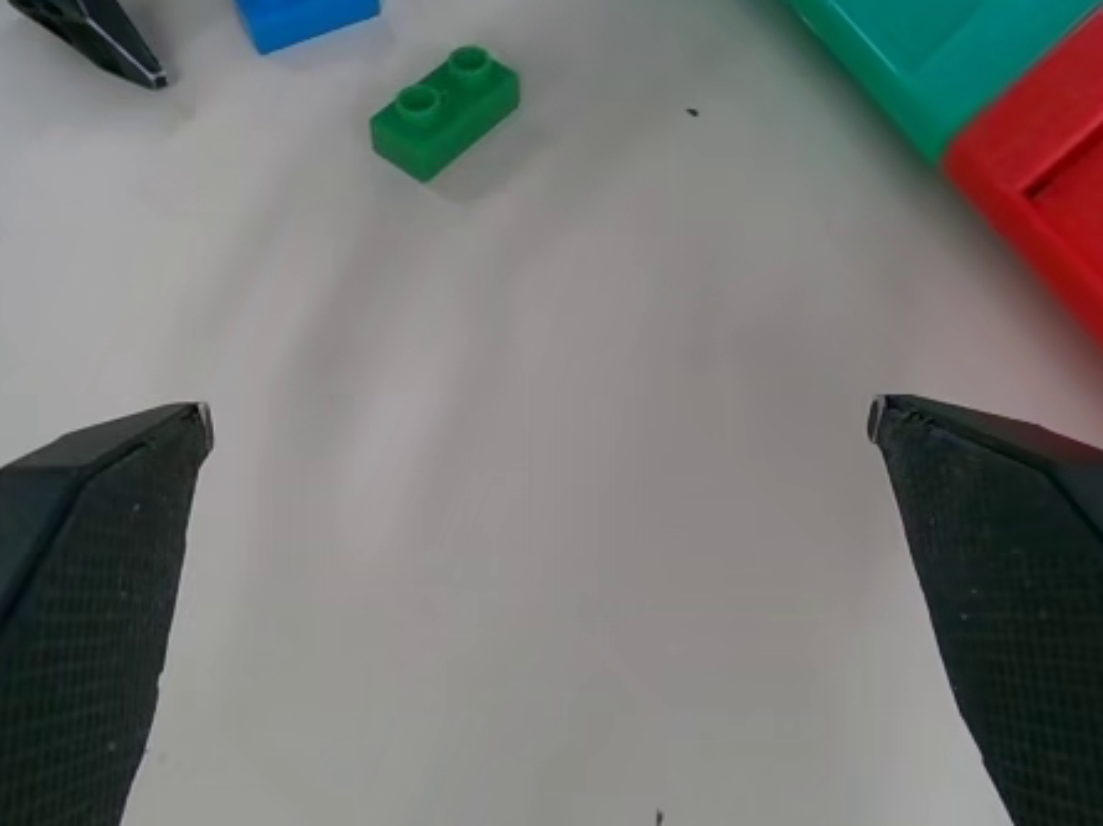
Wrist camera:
Test: the green block at (444, 112) width greater than 0.03 m? Answer yes or no.
no

The length of the green block at (444, 112) is what?
0.033 m

